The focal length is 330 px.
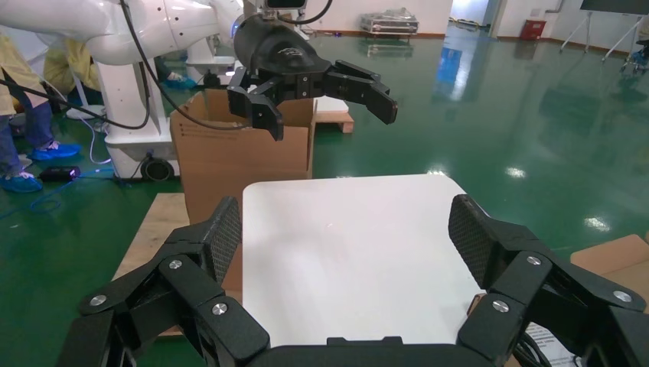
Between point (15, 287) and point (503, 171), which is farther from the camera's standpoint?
point (503, 171)

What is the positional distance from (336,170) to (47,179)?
1940 mm

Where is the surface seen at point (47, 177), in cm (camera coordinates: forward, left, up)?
(218.9, 184.8, 6.3)

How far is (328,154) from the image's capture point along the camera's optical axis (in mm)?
2608

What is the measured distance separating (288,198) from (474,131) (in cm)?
263.5

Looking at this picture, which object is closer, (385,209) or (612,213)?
(385,209)

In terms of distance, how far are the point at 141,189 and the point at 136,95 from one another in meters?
0.591

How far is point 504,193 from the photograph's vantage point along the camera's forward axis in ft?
7.210

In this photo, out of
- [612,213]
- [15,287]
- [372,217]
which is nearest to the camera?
[372,217]

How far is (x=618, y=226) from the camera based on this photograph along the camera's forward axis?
1932 millimetres

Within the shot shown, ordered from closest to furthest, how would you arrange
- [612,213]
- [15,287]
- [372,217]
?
[372,217] → [15,287] → [612,213]

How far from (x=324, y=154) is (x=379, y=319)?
83.14 inches

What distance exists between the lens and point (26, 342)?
127.4cm

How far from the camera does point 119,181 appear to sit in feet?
7.243

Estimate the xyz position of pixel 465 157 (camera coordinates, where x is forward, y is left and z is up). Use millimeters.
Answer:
(2590, -1081, 235)

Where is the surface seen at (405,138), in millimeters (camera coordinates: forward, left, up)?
(2839, -668, 419)

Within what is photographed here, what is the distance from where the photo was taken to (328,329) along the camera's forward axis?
531 mm

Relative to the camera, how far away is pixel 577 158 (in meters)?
2.606

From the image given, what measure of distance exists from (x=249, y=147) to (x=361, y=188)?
13.21 inches

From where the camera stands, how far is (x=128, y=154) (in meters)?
2.157

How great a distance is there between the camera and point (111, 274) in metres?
1.559

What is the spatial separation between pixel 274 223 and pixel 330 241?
132 millimetres

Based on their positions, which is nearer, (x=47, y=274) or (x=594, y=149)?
(x=47, y=274)
